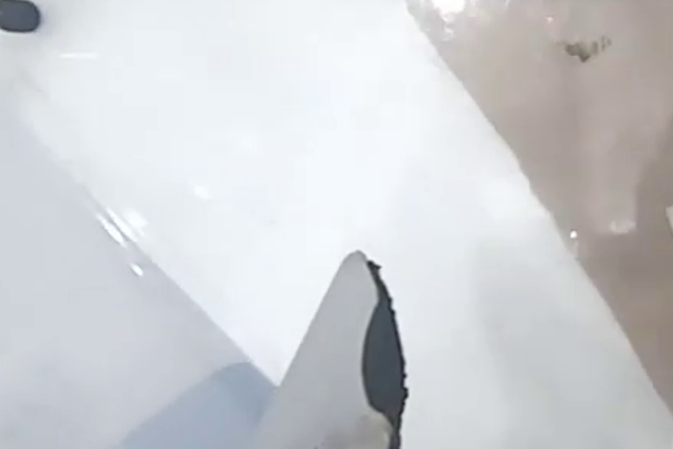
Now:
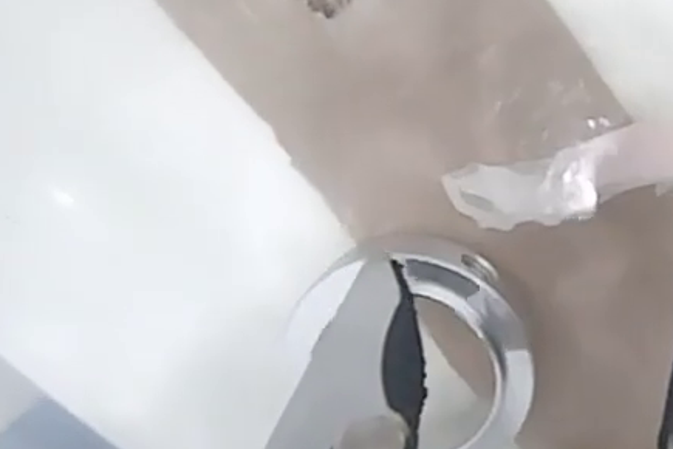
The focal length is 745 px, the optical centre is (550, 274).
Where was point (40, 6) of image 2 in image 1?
[326, 39]
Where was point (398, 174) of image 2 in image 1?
[626, 206]
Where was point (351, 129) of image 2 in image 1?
[589, 163]
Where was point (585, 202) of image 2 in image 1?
out of view
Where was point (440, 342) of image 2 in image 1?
[644, 366]
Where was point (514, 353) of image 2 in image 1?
out of view
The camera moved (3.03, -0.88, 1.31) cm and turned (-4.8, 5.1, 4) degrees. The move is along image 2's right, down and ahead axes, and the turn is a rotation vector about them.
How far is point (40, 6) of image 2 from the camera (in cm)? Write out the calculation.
Match in image 1: (326, 39)
Lens distortion: too large to triangulate
Depth ≈ 13.5 cm
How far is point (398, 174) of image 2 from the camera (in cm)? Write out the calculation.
Match in image 1: (626, 206)
Lens distortion: small
Without the rotation = (626, 206) rotated by (4.8, -5.1, -4) degrees = (553, 140)
Disparity in x = 553 - 398 = 155 px
Pixels from centre = 553 - 550 = 3 px
Depth = (focal length × move right - pixels from centre × move ahead) / disparity = (745 × 3.03 - 3 × 1.31) / 155 = (2257.35 - 3.93) / 155 = 2253.42 / 155 = 14.5 cm
